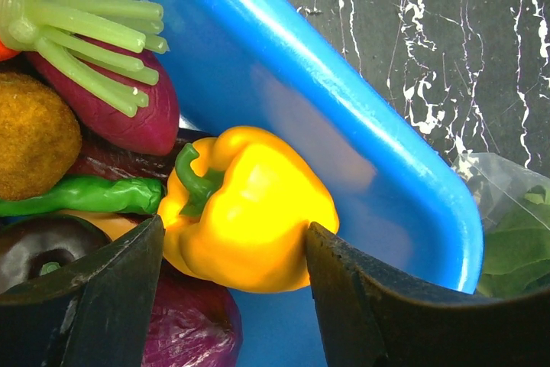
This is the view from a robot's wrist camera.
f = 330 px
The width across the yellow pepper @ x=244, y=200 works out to 6.5 centimeters.
